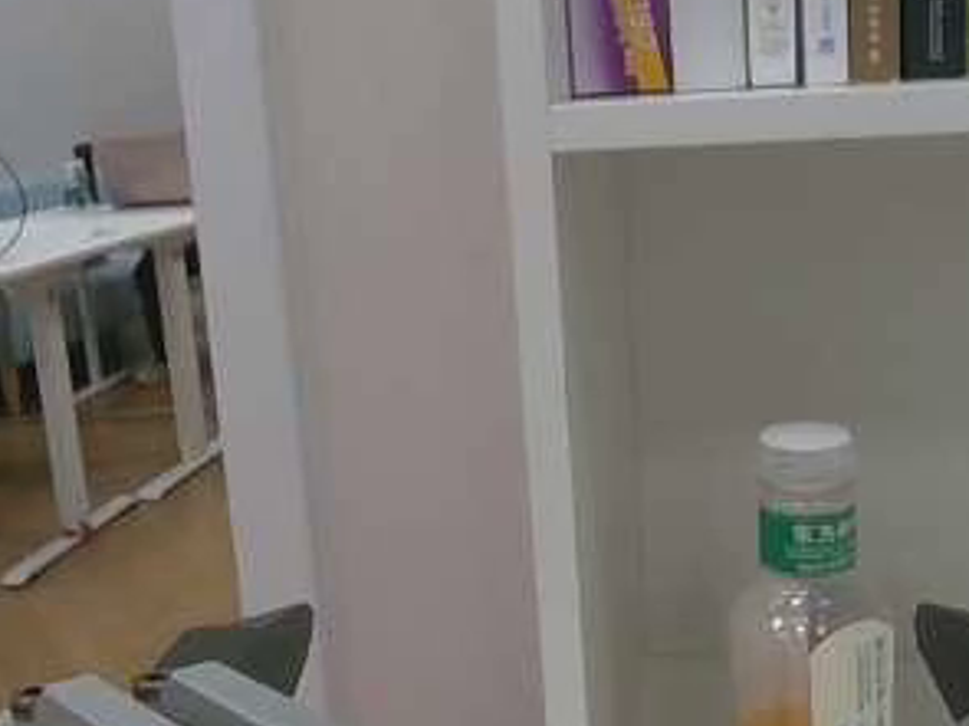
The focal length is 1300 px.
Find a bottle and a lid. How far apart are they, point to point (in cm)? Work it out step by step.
Bottle: pixel (812, 642), depth ≈ 53.3 cm
Lid: pixel (803, 454), depth ≈ 52.8 cm
Gap across the image ≈ 7.8 cm
Depth gap = 53.3 − 52.8 = 0.5 cm
Straight-line distance = √(gap across the image² + depth gap²) = √(7.8² + 0.5²) = 7.8 cm
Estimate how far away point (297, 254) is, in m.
0.792
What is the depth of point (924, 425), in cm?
74.1
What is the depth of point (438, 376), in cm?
79.1
